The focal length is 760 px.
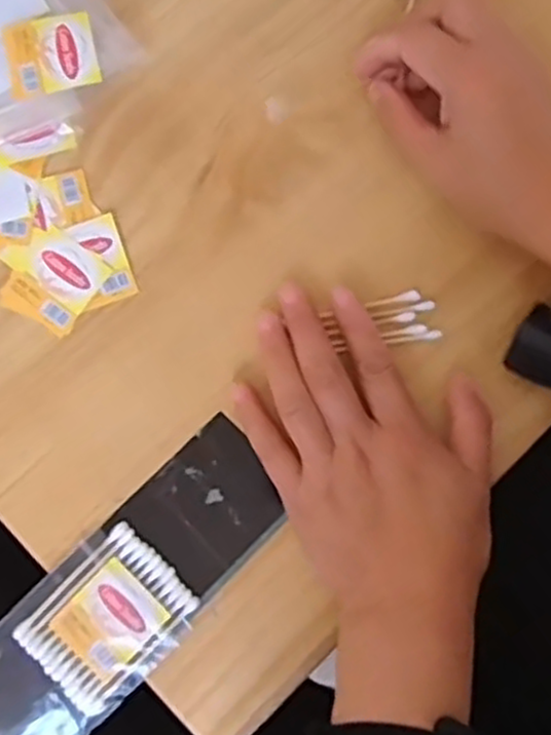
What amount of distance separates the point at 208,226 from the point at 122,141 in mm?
61

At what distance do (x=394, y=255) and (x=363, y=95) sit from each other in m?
0.084

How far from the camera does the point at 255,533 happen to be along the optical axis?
1.240 ft

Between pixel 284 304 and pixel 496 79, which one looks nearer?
pixel 496 79

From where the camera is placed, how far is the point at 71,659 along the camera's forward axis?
0.379 m

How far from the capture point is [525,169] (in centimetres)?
33.5

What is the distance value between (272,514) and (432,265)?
145 mm

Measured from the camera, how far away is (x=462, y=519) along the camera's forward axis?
34.4 centimetres

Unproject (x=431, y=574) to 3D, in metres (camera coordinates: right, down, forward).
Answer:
(0.066, 0.087, 0.334)

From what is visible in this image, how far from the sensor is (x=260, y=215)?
38.0 centimetres

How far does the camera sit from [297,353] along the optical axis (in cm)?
35.8

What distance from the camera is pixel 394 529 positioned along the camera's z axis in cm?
34.1

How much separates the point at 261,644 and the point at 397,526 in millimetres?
95

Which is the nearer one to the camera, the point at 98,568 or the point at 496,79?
the point at 496,79

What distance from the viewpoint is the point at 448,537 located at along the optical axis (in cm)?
34.0

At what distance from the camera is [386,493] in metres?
0.345

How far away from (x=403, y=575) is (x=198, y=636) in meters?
0.108

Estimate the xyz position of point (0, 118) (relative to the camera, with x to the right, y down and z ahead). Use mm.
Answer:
(-138, -125, 371)

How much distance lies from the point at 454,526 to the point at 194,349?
0.148 meters

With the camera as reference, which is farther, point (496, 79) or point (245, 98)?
point (245, 98)

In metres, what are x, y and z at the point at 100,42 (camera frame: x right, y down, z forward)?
(-0.089, -0.165, 0.370)
